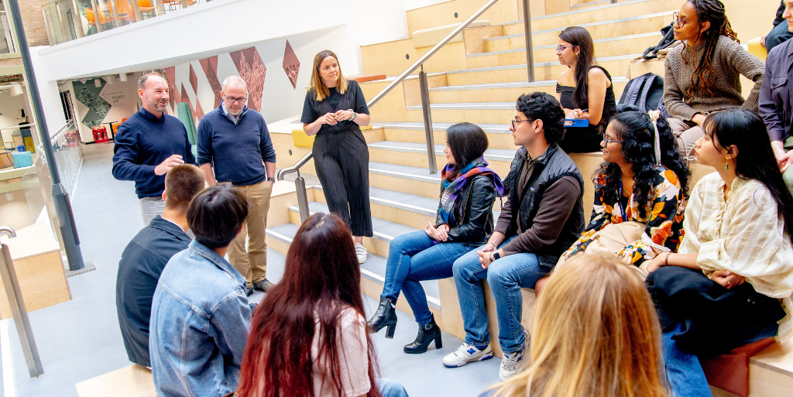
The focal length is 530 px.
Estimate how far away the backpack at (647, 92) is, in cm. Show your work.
Edges: (617, 112), (668, 112)
Physical size ≈ 30.3 cm
Size in pixels = 668 − 617 = 51 px
Distance = focal length × physical size / size in pixels = 530 × 30.3 / 51 = 314.9 cm
